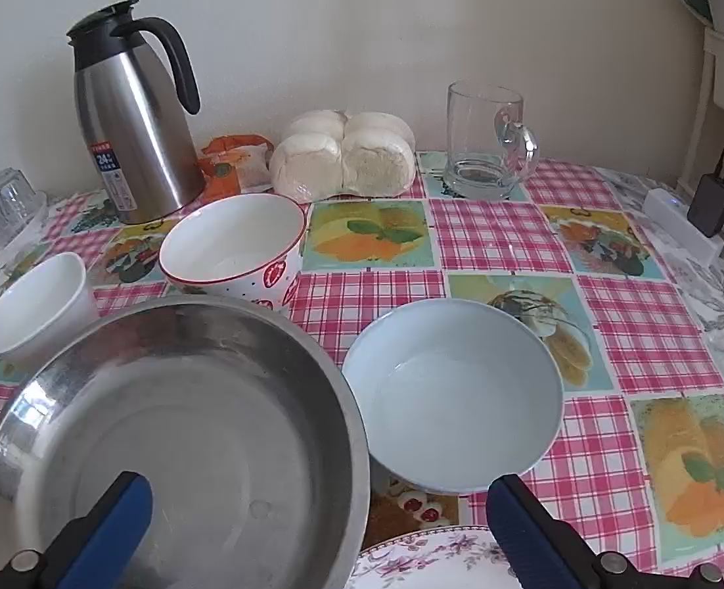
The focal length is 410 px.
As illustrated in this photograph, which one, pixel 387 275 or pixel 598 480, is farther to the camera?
pixel 387 275

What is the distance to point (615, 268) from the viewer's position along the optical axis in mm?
332

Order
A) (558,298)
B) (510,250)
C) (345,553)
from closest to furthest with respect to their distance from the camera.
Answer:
1. (345,553)
2. (558,298)
3. (510,250)

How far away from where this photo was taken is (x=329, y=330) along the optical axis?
291mm

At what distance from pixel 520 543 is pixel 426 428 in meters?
0.13

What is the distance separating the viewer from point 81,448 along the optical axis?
0.19m

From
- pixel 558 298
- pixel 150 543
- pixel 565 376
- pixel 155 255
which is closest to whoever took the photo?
pixel 150 543

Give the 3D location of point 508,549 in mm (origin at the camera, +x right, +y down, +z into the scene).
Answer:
(40, 63, 83)

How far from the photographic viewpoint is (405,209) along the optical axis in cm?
40.4

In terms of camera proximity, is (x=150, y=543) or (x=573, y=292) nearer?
(x=150, y=543)

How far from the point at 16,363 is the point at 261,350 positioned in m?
0.22

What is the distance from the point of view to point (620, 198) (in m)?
0.43

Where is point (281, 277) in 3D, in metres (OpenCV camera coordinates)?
(-0.054, -0.012, 0.271)

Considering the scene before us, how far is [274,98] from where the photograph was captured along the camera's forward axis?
50.6 centimetres

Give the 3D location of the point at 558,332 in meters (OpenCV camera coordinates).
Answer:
(0.149, 0.024, 0.279)

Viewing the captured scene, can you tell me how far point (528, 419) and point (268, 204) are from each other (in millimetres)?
250

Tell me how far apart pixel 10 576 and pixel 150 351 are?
0.20m

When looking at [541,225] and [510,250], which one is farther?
[541,225]

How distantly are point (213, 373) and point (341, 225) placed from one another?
20.9 centimetres

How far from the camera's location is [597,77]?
17.62 inches

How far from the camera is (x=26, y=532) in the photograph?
14.0cm

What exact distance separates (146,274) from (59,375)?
17.2cm

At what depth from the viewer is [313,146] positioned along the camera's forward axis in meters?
0.38
